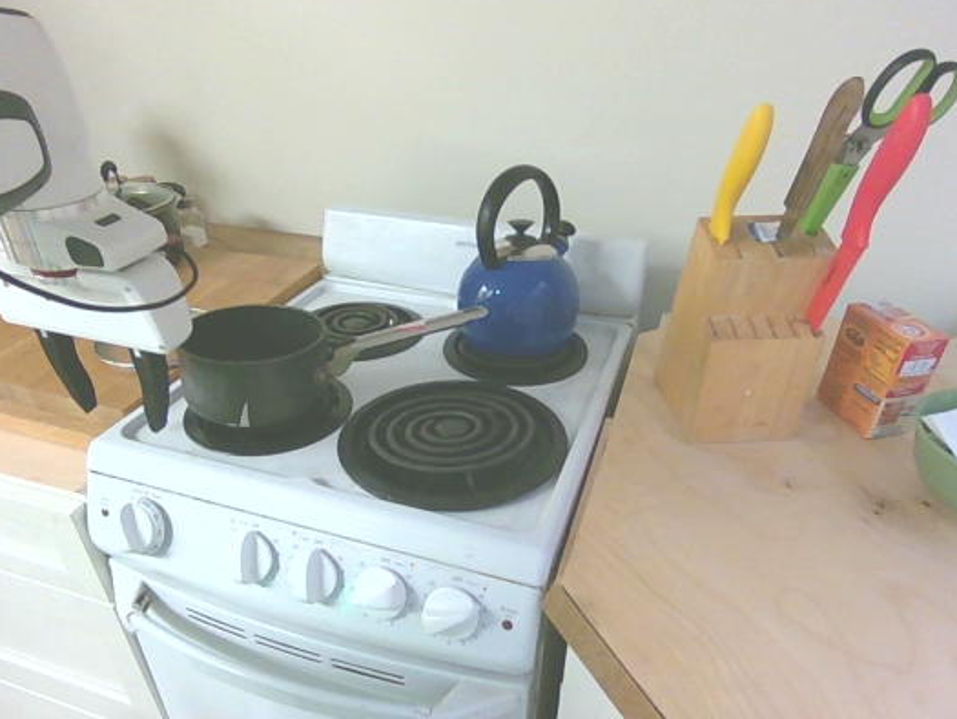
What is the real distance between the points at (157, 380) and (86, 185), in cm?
17.6
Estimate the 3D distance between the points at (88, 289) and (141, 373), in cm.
8.3
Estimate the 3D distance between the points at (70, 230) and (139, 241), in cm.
4.9
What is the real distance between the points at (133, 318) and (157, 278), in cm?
4.2
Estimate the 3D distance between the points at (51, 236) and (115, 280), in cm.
5.4
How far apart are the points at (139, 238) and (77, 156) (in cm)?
7.5
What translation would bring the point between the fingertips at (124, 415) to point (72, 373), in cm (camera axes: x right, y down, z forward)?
-4.1, -4.0, -2.0
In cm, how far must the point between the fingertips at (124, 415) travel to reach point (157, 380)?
7.5
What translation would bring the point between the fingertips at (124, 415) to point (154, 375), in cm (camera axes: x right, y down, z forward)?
5.1, -3.6, -5.3
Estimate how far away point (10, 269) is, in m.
0.613
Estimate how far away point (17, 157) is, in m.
0.474
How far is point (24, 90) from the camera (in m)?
0.492
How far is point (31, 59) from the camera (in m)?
0.495
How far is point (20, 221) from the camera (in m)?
0.538
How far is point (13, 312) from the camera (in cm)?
64.0
